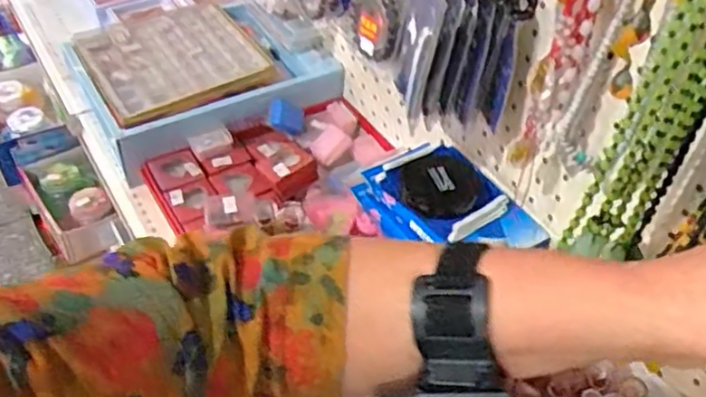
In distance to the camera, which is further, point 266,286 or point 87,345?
point 266,286

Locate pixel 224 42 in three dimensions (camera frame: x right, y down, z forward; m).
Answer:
(-0.155, -0.188, 0.813)

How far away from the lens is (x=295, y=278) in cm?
32.8

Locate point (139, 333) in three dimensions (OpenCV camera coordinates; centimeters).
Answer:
(-9.3, 5.9, 29.3)

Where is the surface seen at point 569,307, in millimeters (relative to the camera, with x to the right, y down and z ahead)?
(92, 46, 289)

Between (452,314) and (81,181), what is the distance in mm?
959

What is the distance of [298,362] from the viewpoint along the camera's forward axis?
0.33 metres

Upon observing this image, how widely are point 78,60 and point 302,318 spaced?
0.60 metres

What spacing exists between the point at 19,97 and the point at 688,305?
1180 millimetres

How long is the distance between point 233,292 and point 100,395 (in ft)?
0.26

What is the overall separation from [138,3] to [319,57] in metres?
0.29

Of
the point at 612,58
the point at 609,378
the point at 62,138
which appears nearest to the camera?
the point at 612,58

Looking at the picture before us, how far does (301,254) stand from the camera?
0.34 meters

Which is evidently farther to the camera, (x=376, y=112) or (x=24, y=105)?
(x=24, y=105)

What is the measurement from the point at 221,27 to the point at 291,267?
1.912 feet

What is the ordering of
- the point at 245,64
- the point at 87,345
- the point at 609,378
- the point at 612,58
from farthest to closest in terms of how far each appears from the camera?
the point at 245,64, the point at 609,378, the point at 612,58, the point at 87,345

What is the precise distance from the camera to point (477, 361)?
312mm

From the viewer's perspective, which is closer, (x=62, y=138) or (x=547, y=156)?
(x=547, y=156)

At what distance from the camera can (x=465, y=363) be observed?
31.3cm

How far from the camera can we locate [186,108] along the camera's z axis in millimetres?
740

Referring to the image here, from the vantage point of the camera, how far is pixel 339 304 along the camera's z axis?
0.33 meters

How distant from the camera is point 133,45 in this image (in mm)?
799

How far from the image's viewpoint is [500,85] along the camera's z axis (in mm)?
565
